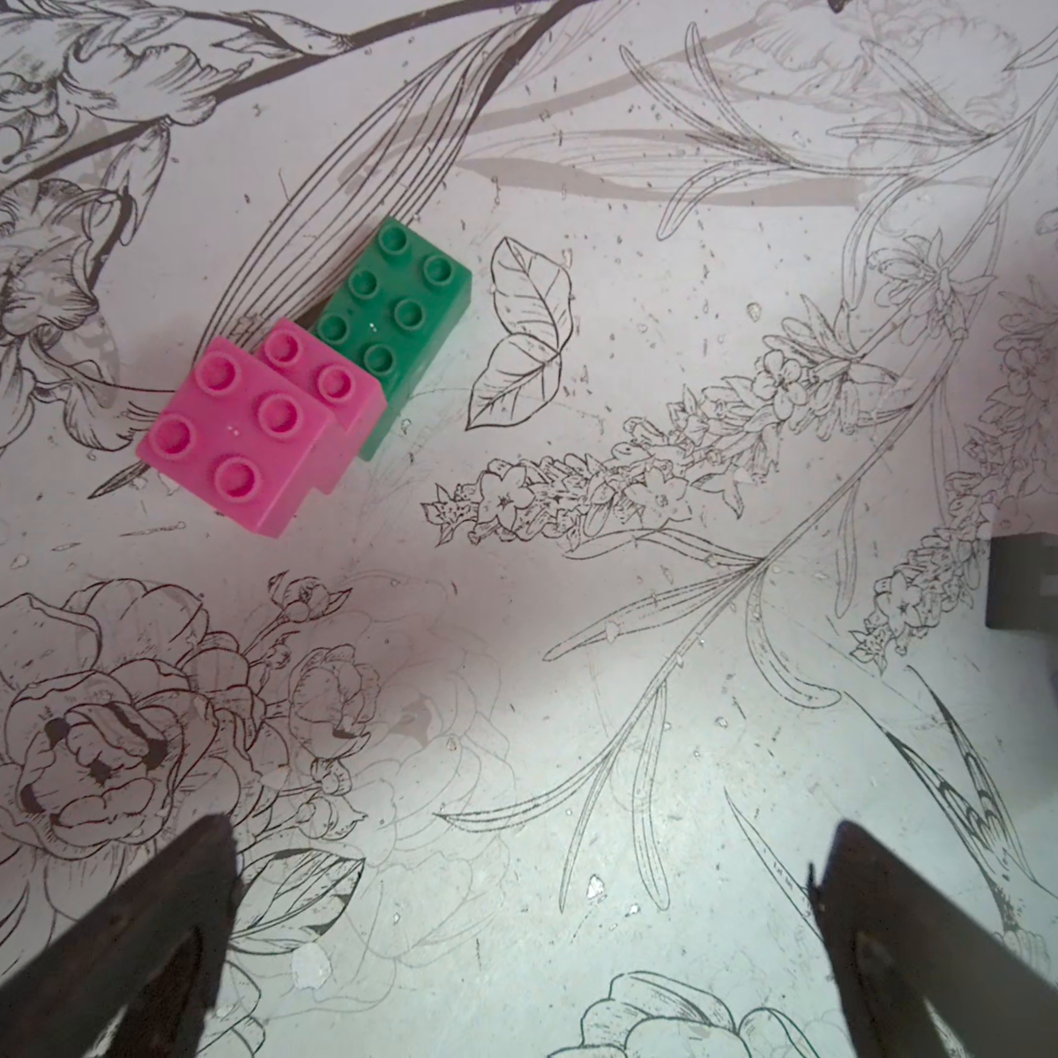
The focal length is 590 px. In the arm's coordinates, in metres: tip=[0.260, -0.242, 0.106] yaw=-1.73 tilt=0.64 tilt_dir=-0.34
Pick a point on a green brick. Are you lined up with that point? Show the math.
Green brick: at (400, 303)
Spot straight below the gripper: (493, 737)
Offset right in the image ≈ -0.031 m
Offset up in the image ≈ 0.123 m
Image right, in the arm's axes = (cos(yaw), sin(yaw)) = (cos(-1.73), sin(-1.73)) = (-0.159, -0.987)
Image up, in the arm's axes = (-sin(yaw), cos(yaw)) = (0.987, -0.159)
Move = offset right × image right + offset up × image up = -0.031 × (-0.159, -0.987) + 0.123 × (0.987, -0.159) = (0.126, 0.011) m
Goal = tip + move = (0.260, -0.242) + (0.126, 0.011) = (0.386, -0.231) m
Distance to move = √(0.126² + 0.011²) = 0.126 m
Lined up (within 0.02 m)? 0.126 ≥ 0.02, so no
